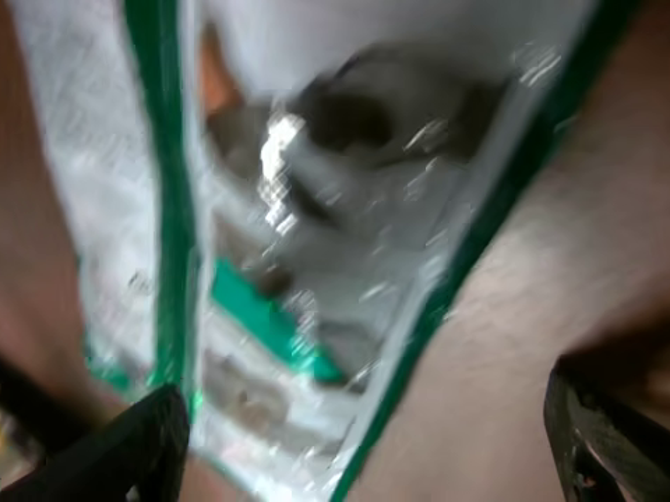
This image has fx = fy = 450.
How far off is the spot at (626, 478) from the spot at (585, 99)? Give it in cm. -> About 5.7 centimetres apart.
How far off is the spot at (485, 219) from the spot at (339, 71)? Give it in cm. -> About 3.5 centimetres apart.
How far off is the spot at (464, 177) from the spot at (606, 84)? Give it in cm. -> About 2.4 centimetres apart.
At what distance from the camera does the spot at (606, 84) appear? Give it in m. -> Roughly 0.062 metres from the viewpoint.
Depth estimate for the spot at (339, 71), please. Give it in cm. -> I'd say 6.9 centimetres.
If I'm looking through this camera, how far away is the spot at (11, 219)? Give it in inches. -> The camera is 8.7 inches from the spot at (11, 219).
